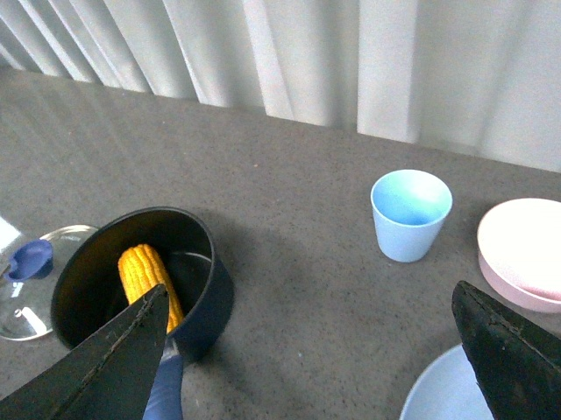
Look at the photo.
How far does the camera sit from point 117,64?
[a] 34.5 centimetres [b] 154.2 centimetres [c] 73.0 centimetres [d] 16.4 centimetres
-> c
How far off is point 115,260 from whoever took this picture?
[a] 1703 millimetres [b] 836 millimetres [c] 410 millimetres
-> c
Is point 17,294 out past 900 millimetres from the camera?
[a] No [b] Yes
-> a
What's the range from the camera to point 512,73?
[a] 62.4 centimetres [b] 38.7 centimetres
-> b
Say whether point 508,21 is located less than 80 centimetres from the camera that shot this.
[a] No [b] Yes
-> b
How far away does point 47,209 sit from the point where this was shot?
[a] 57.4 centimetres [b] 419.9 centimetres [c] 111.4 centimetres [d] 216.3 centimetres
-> a
